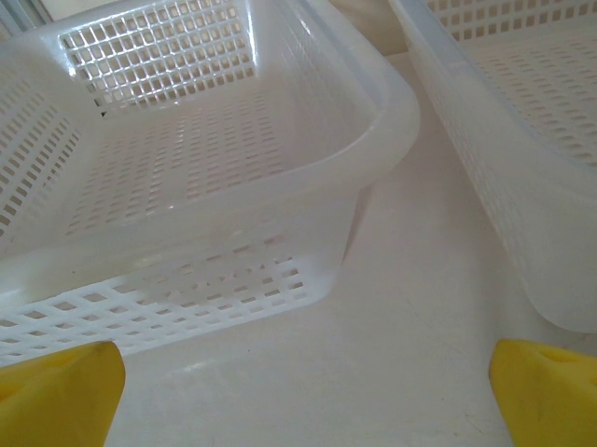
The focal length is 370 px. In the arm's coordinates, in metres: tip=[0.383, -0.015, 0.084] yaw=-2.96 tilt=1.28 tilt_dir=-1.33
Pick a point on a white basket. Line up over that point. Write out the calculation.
White basket: pixel (193, 143)
Spot straight below the gripper: (340, 445)
Gap right in the picture ≈ -0.109 m
Gap up in the picture ≈ 0.239 m
Picture right, in the arm's axes = (cos(yaw), sin(yaw)) = (cos(-2.96), sin(-2.96)) = (-0.984, -0.181)
Picture up, in the arm's axes = (-sin(yaw), cos(yaw)) = (0.181, -0.984)
Move = gap right * picture right + gap up * picture up = -0.109 * (-0.984, -0.181) + 0.239 * (0.181, -0.984) = (0.151, -0.215) m
New position = tip + move = (0.383, -0.015) + (0.151, -0.215) = (0.534, -0.230) m
Distance to move = sqrt(0.151^2 + (-0.215)^2) = 0.263 m
Lined up to begin with (within 0.02 m)? 0.263 >= 0.02, so no
